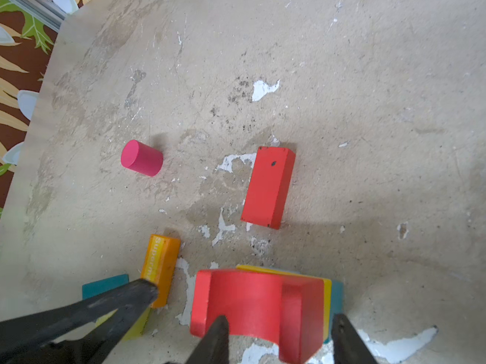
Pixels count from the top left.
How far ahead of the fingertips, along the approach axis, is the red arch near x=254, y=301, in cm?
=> 2.6
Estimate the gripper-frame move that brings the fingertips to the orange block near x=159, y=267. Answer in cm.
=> 10.6 left, then 7.6 down, then 11.2 forward
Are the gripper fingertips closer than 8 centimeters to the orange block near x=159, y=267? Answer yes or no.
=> no
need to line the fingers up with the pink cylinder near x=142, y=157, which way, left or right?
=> left
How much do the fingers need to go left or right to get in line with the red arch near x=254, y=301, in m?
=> 0.011 left
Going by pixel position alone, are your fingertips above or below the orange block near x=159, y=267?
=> below
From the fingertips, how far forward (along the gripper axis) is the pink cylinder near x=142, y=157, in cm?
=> 18.8
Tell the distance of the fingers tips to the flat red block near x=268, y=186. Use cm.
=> 11.2
